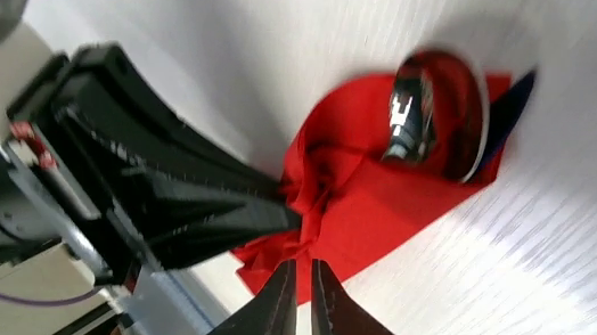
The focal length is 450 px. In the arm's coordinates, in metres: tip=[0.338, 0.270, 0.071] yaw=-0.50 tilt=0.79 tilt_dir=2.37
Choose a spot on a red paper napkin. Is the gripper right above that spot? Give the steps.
Red paper napkin: at (362, 204)
Spot straight below the gripper: (403, 189)
Gap right in the image ≈ -0.020 m
Gap up in the image ≈ -0.019 m
Image right, in the arm's axes = (cos(yaw), sin(yaw)) = (cos(-0.50), sin(-0.50)) = (0.878, -0.479)
Image up, in the arm's axes = (-sin(yaw), cos(yaw)) = (0.479, 0.878)
Move = gap right × image right + gap up × image up = -0.020 × (0.878, -0.479) + (-0.019) × (0.479, 0.878) = (-0.027, -0.007) m
Target = tip + move = (0.338, 0.270) + (-0.027, -0.007) = (0.311, 0.263) m
Distance to move = √((-0.027)² + (-0.007)²) = 0.028 m
Lined up (within 0.02 m)? 0.028 ≥ 0.02, so no
